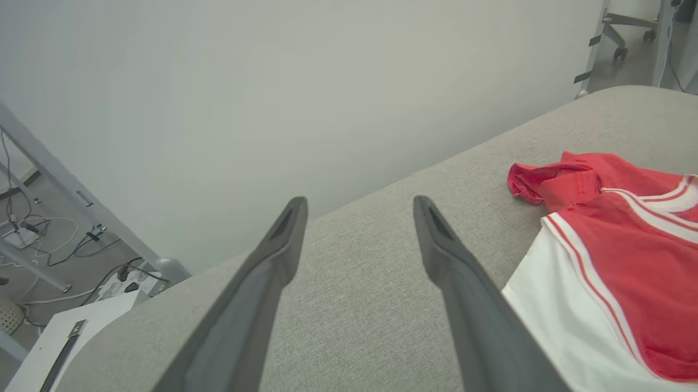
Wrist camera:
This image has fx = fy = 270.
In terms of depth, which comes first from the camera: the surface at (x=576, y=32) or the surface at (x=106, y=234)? The surface at (x=576, y=32)
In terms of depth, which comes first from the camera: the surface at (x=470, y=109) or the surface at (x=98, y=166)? The surface at (x=98, y=166)
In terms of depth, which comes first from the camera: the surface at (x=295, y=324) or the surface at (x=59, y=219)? The surface at (x=295, y=324)
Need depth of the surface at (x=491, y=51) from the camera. 571 mm
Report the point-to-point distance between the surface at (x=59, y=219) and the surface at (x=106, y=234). 585 mm
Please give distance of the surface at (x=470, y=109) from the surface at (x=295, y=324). 603 mm
